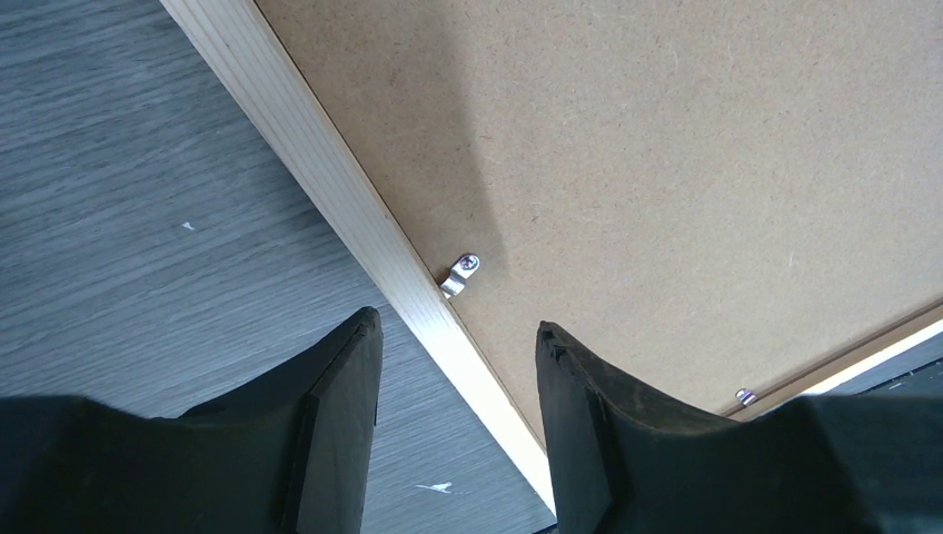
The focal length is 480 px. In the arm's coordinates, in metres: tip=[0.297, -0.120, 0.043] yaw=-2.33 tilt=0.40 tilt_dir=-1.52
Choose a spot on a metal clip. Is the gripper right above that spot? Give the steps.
Metal clip: at (466, 266)
Where the gripper would land: (439, 276)
Gap right in the picture ≈ 0.010 m
Gap up in the picture ≈ 0.003 m
Picture right, in the arm's axes = (cos(yaw), sin(yaw)) = (cos(-2.33), sin(-2.33)) = (-0.688, -0.725)
Picture up, in the arm's axes = (-sin(yaw), cos(yaw)) = (0.725, -0.688)
Move = gap right · picture right + gap up · picture up = 0.010 · (-0.688, -0.725) + 0.003 · (0.725, -0.688) = (-0.005, -0.009) m
Target = tip + move = (0.297, -0.120) + (-0.005, -0.009) = (0.292, -0.129) m
Length of the move = √((-0.005)² + (-0.009)²) = 0.010 m
Lined up (within 0.02 m)? 0.010 < 0.02, so yes
